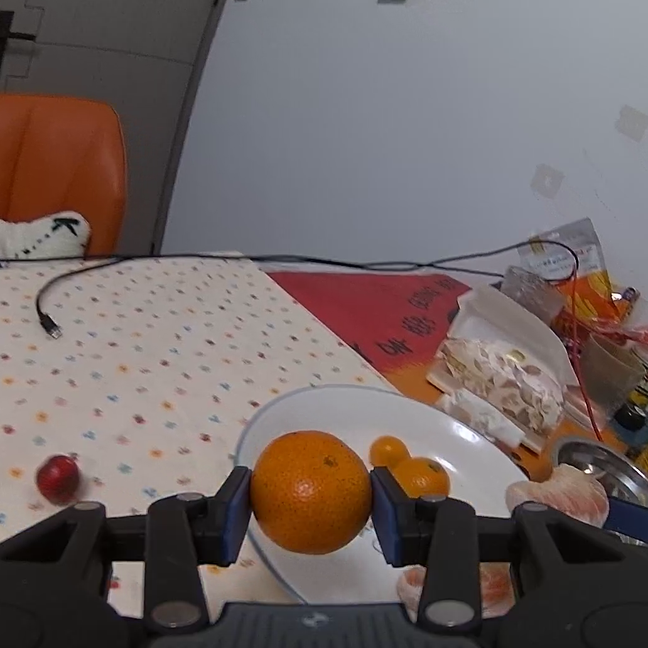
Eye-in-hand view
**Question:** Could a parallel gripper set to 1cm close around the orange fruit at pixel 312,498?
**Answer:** No

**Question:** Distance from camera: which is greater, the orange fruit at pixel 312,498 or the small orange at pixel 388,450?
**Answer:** small orange

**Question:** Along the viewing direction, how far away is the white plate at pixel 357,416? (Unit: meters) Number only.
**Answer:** 0.327

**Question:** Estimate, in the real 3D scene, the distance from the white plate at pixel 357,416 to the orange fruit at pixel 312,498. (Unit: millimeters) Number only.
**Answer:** 203

